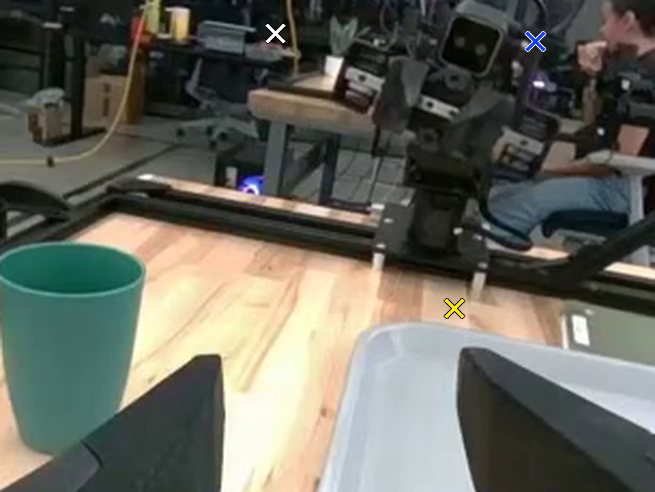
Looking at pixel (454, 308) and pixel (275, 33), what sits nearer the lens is pixel (454, 308).
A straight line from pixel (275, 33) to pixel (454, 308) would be 4052 millimeters long.
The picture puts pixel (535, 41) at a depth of 597 millimeters.
